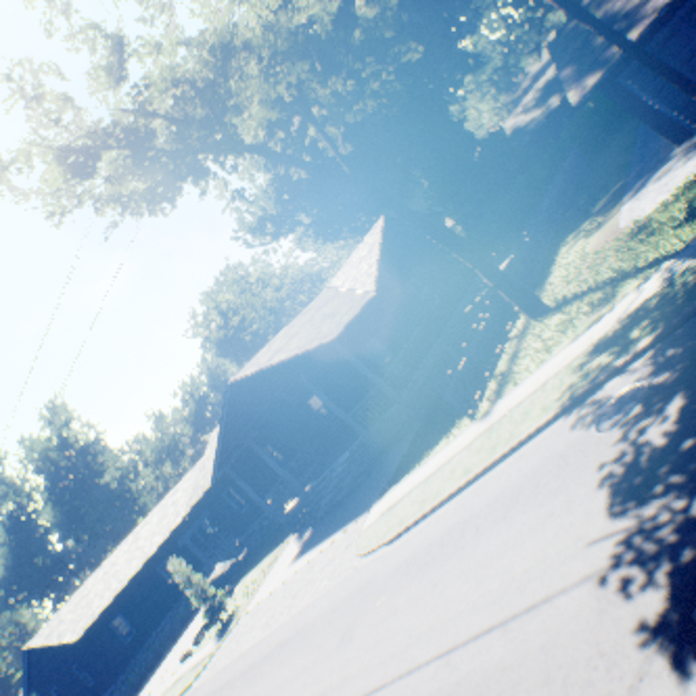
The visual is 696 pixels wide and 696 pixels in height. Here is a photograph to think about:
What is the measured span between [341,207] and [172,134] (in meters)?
29.6

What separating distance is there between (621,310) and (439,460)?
21.2ft

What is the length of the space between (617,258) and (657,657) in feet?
46.8

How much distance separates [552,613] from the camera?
9.77 m

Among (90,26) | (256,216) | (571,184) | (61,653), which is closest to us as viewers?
(90,26)

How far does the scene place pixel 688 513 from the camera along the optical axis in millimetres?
8919

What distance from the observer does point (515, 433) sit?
16.0 metres

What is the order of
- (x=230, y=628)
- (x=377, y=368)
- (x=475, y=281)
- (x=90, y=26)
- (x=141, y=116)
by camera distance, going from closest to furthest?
(x=90, y=26), (x=141, y=116), (x=230, y=628), (x=377, y=368), (x=475, y=281)

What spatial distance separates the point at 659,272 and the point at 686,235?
132cm

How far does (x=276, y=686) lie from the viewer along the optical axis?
17.6 metres

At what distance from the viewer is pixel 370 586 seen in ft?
56.4

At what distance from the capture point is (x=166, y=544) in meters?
49.3

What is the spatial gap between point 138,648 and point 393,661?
37.0 meters

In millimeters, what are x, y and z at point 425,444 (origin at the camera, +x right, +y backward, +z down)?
(2301, -23530, 2930)

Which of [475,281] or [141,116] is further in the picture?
[475,281]

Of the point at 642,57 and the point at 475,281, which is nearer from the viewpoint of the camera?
the point at 642,57

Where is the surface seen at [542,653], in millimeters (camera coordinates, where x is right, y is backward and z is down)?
(2212, -9333, 3572)

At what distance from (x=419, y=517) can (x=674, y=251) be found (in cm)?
848

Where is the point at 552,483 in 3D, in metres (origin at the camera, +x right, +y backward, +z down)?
(3.32, -12.70, 2.16)

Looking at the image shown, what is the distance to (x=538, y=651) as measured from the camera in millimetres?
9436

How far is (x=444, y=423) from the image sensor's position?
23438mm

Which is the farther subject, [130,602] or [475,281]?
[130,602]

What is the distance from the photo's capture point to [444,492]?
56.8 ft
